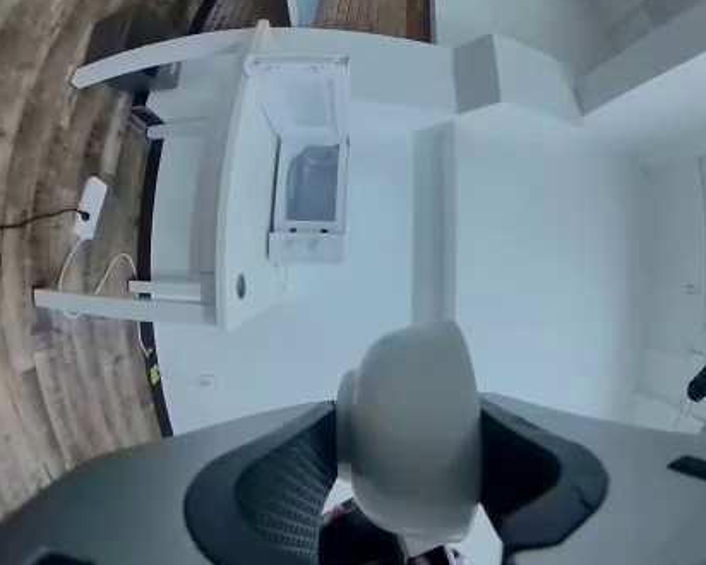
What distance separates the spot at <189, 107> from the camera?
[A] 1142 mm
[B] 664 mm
B
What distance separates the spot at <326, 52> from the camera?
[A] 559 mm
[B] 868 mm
B
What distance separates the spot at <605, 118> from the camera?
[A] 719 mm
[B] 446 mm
A
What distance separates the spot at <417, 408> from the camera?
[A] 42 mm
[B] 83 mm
B
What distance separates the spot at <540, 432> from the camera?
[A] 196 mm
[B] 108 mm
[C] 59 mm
C
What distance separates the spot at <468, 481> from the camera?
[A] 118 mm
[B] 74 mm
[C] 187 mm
B
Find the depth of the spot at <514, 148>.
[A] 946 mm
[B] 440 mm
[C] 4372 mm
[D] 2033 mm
A
